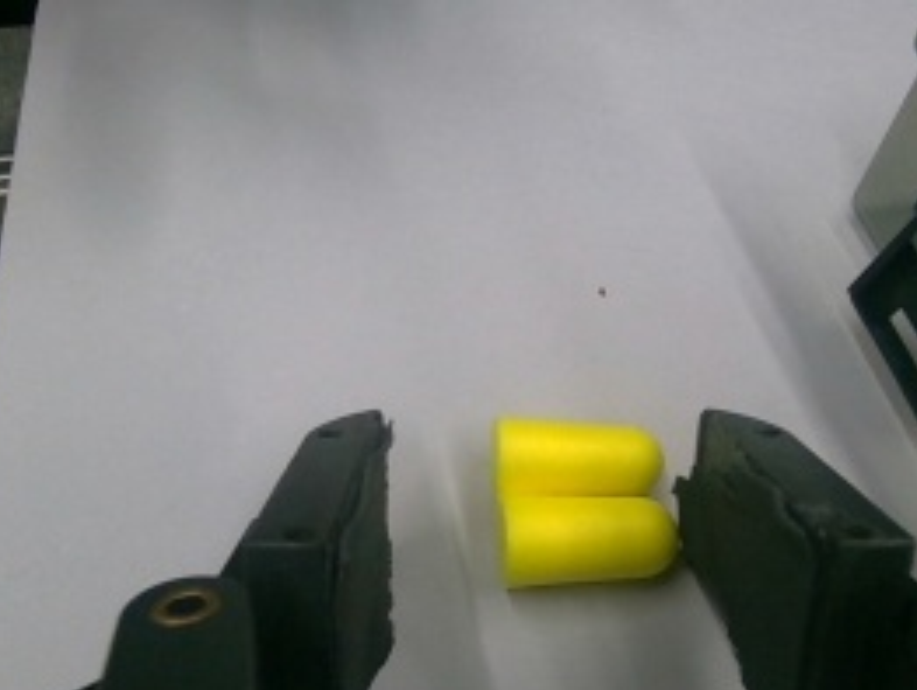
- What is the longest measurement of the small yellow foam earplug at (561, 460) (cm)?
- 2.3 cm
- Camera distance of the small yellow foam earplug at (561, 460)?
A. 10.4 cm
B. 17.8 cm
- A. 10.4 cm
